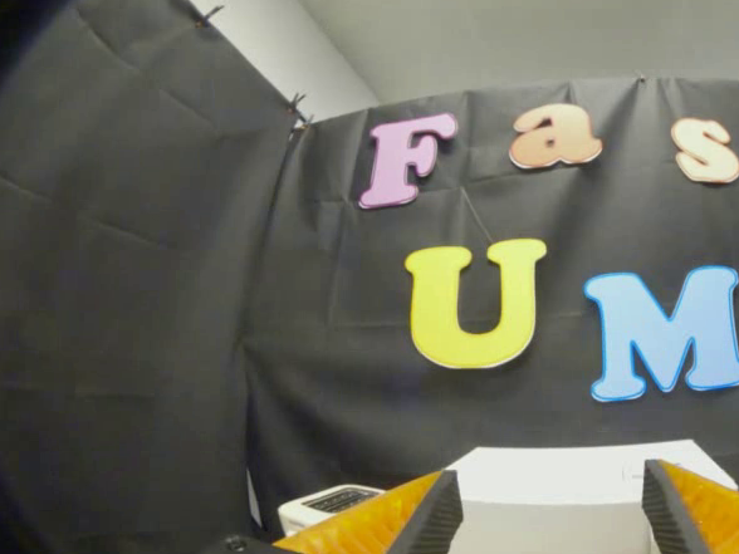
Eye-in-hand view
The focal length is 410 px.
* **estimated depth of the spot at pixel <732, 197>:** 68.5cm.
* **far object the spot at pixel <492, 122> vs the spot at pixel <620, 192>:** The spot at pixel <492, 122>.
* **camera-nearest of the spot at pixel <689, 72> and the spot at pixel <297, 387>:** The spot at pixel <297, 387>.
